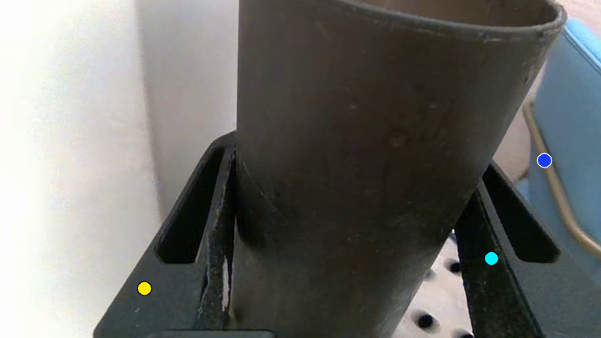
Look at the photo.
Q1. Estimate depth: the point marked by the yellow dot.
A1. 90 millimeters

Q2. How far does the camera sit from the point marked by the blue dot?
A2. 715 millimeters

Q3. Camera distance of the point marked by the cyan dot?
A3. 103 millimeters

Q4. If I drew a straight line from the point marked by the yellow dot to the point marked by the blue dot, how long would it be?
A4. 790 millimeters

